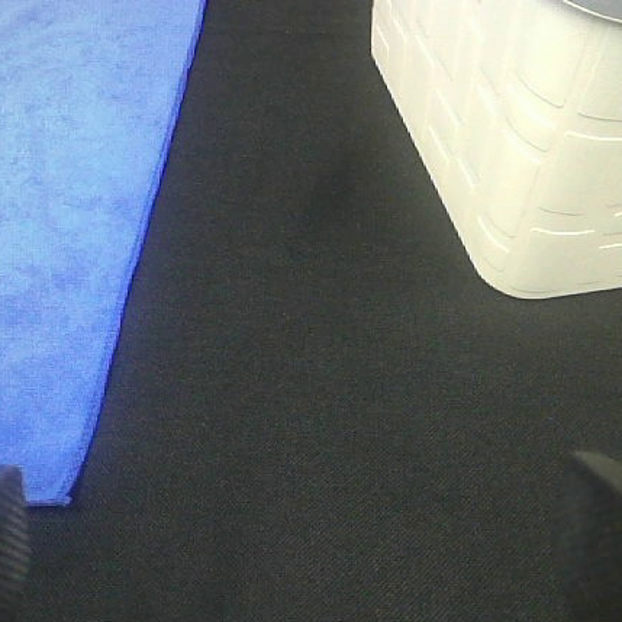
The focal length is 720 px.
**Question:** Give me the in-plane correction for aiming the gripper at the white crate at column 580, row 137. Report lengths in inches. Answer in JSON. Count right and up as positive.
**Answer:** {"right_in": 5.4, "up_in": 1.3}

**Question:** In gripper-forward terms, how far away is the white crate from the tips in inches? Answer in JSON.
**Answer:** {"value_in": 9.3}

